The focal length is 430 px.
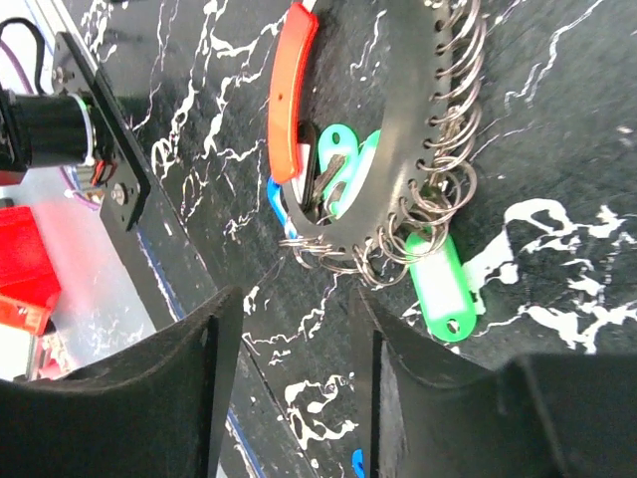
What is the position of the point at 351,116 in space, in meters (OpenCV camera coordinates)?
(0.015, -0.056, 0.196)

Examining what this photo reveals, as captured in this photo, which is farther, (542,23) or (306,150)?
(306,150)

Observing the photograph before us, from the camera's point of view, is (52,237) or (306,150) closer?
(306,150)

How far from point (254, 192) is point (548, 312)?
16.7 centimetres

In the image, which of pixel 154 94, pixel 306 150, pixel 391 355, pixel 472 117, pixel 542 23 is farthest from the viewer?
pixel 154 94

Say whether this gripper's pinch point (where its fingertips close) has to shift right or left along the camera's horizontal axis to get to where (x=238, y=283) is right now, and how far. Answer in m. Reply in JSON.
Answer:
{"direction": "left", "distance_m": 0.045}

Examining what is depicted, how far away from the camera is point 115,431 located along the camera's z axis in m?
0.054

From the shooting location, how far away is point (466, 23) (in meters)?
0.152

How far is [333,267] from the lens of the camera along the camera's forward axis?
221 millimetres

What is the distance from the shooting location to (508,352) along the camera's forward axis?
0.167 metres

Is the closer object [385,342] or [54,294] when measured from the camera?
[385,342]

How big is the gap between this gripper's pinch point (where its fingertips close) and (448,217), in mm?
68

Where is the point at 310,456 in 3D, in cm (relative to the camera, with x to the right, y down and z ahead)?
(-0.5, 13.9, 27.3)

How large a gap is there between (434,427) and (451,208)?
0.409ft

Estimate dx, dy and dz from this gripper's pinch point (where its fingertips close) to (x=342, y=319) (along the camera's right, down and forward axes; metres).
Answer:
(0.021, 0.023, 0.078)

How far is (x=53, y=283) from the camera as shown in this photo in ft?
2.039

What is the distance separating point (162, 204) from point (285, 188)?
164 millimetres

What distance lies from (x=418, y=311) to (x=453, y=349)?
0.022m

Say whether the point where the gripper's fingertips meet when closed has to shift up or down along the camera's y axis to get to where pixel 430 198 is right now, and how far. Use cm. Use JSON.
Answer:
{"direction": "up", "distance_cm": 3.5}

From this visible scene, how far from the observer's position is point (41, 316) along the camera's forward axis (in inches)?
25.02

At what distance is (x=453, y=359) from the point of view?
80 millimetres

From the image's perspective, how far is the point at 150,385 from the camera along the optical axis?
6.6cm

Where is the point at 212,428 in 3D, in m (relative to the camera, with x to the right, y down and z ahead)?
(-0.026, 0.046, 0.104)

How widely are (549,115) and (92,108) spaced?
14.48 inches

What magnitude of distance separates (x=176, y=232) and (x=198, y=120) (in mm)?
98

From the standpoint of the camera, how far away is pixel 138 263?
1.305 feet

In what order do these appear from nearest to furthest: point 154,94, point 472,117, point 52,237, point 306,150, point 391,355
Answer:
point 391,355, point 472,117, point 306,150, point 154,94, point 52,237
